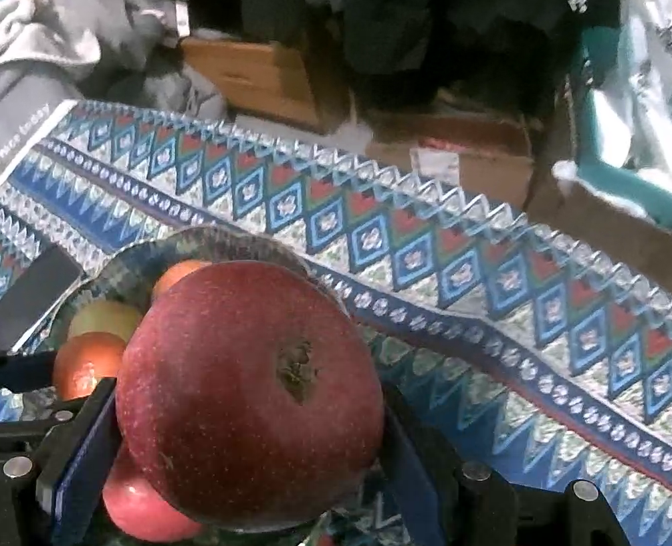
> How far is it from the red apple located at (251, 403) over to point (470, 234) (inches)?
around 8.9 inches
> How far is it from point (180, 479) over to point (41, 306) (inches)?
around 12.7 inches
> How far is it from point (574, 223) over to point (532, 224) (inches)?
around 7.7 inches
> How far is it from point (95, 463) over to point (176, 107) (inches)?
around 32.8 inches
> Is the red apple located at (251, 403) nearer to the point the photo was taken from than point (41, 306)? Return a boolean.
true
> Which is the closer of the two, point (470, 234) or point (176, 107)?
point (470, 234)
> Compute the depth of point (95, 463) in camera coordinates. I need it in inches.
around 3.0 inches
